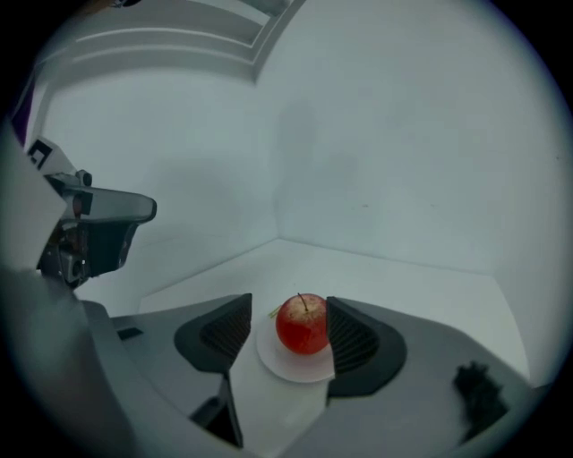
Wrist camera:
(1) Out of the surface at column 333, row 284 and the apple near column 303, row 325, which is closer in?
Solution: The apple near column 303, row 325
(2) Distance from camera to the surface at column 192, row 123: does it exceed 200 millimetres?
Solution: Yes
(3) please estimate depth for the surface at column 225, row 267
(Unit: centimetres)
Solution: ~45 centimetres
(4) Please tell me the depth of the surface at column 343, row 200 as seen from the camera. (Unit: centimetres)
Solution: ~39 centimetres
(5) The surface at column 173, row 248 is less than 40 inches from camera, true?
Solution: Yes
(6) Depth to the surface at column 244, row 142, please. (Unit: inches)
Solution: ~20 inches
